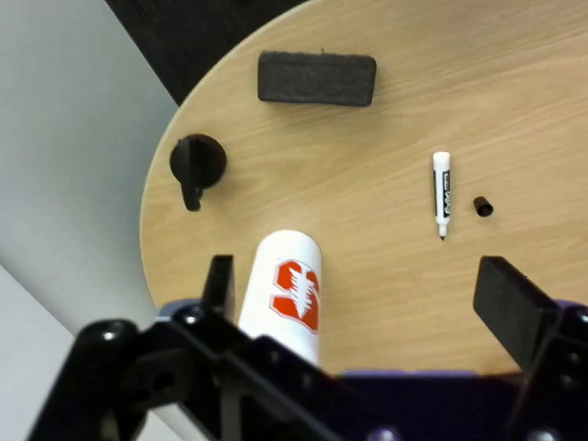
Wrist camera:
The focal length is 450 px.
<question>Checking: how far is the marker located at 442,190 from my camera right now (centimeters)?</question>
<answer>I'd estimate 55.8 centimeters.</answer>
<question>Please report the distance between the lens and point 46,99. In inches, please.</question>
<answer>Somewhere near 28.6 inches.</answer>
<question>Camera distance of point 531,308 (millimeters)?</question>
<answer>Maybe 130 millimeters.</answer>
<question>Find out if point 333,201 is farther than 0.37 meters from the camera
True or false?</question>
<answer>True</answer>
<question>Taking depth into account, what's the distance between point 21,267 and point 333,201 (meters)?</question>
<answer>My estimate is 0.411 meters.</answer>
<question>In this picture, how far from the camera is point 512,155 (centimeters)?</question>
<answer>I'd estimate 53.8 centimeters.</answer>
